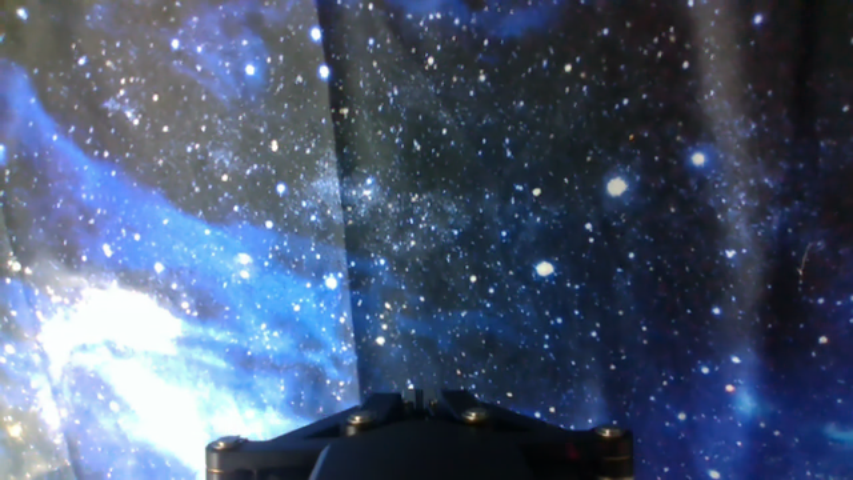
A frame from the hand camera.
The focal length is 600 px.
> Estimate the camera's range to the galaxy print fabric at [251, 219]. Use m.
0.327 m
